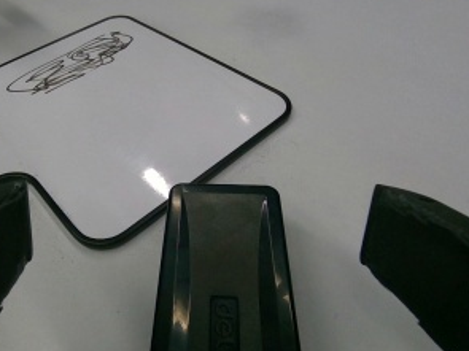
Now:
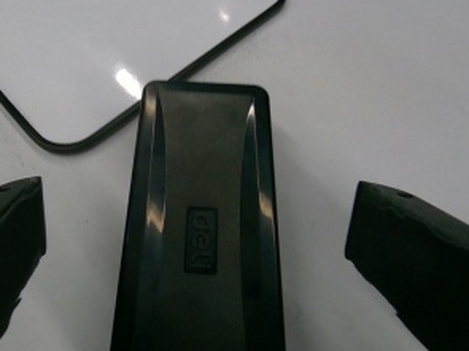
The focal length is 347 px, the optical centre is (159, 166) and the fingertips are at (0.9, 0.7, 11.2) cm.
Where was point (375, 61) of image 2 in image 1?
[379, 160]
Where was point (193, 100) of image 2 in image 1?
[212, 200]
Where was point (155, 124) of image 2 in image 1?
[180, 221]
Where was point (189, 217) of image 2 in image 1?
[212, 306]
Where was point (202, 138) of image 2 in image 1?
[223, 233]
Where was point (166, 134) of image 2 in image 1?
[189, 229]
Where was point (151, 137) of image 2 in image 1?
[177, 232]
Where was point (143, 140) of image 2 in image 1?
[170, 235]
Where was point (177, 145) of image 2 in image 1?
[199, 239]
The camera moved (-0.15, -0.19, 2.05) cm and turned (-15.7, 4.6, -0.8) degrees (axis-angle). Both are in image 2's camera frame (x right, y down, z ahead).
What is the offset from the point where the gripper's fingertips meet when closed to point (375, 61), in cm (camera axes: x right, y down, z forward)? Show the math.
Match in image 1: (379, 160)
Lens distortion: small
With the camera's turn undone = (379, 160) rotated by (15.7, -4.6, 0.8) degrees = (350, 67)
Shift in x = 350 − 375 = -25 px
Pixels from centre = 350 − 159 = 191 px
Depth = (focal length × move right − pixels from centre × move ahead) ÷ shift = (347 × (-0.15) − 191 × 2.05) ÷ (-25) = (-52.05 − 391.55) ÷ (-25) = -443.6 ÷ (-25) = 17.7 cm
Right of the camera ≈ 11.1 cm
Down from the camera ≈ -5.5 cm
From the fingertips = (right, down, depth) − fingertips = (11.1, -5.5, 17.7) − (0.9, 0.7, 11.2) = (10.2, -6.2, 6.5) cm
Would closing now pinch that exact spot? no
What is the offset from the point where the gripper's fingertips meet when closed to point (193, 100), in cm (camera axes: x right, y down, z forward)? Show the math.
Match in image 1: (212, 200)
Lens distortion: small
With the camera's turn undone = (212, 200) rotated by (15.7, -4.6, 0.8) degrees = (184, 105)
Shift in x = 184 − 193 = -9 px, too small to triangulate
Depth ≈ 12.8 cm
Right of the camera = (x − centre x) × depth ÷ focal length = (193 − 159) × 12.8 ÷ 347 = 1.3 cm
Down from the camera = (y − centre y) × depth ÷ focal length = (100 − 166) × 12.8 ÷ 347 = -2.4 cm
From the fingertips = (right, down, depth) − fingertips = (1.3, -2.4, 12.8) − (0.9, 0.7, 11.2) = (0.4, -3.1, 1.6) cm
Would closing now pinch that exact spot? no
